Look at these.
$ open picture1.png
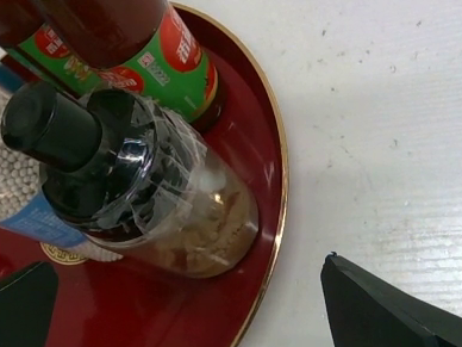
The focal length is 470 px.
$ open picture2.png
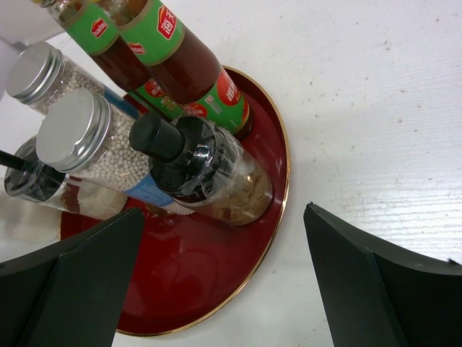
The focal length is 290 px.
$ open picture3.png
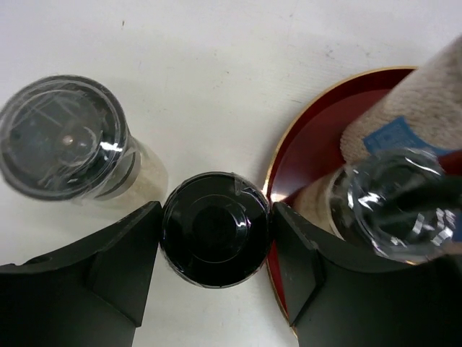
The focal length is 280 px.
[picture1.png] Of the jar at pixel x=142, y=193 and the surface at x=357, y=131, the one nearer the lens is the jar at pixel x=142, y=193.
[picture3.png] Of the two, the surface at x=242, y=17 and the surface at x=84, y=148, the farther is the surface at x=242, y=17.
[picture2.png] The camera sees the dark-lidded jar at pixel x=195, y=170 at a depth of 17.8 centimeters.
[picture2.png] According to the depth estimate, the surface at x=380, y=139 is 24.6 centimeters from the camera.
